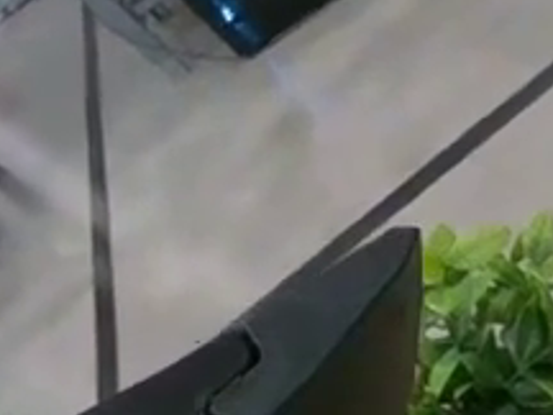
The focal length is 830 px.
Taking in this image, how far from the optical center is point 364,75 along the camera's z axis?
99.88 inches

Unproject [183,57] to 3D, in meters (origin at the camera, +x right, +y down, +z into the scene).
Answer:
(-0.346, -0.591, 3.395)

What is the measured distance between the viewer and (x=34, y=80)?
440.5 centimetres

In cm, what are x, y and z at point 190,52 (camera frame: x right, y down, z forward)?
(-31.7, -61.0, 338.1)

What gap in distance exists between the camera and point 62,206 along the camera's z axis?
10.846ft

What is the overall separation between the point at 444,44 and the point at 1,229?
1.956m

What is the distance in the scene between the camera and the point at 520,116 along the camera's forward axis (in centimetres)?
195.2

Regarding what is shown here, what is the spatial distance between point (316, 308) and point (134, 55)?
3.851 m

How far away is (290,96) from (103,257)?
775 mm

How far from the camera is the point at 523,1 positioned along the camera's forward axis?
2228 mm

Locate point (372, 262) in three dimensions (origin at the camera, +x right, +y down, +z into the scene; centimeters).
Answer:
(1.1, 0.6, 9.3)

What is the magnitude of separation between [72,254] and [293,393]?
3031mm

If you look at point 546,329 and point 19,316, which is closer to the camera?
point 546,329

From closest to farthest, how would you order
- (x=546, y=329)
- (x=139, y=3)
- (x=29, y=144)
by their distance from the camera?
(x=546, y=329) < (x=139, y=3) < (x=29, y=144)

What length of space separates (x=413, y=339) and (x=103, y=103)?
369.1 cm

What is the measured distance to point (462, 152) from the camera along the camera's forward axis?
2.029m

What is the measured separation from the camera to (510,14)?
88.17 inches

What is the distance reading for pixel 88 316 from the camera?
2.713 meters

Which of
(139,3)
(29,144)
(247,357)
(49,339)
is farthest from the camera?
(29,144)

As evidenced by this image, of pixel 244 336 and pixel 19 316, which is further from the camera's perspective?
pixel 19 316

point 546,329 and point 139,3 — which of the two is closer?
point 546,329

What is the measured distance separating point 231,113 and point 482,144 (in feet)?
3.765

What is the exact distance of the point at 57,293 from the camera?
2.911m
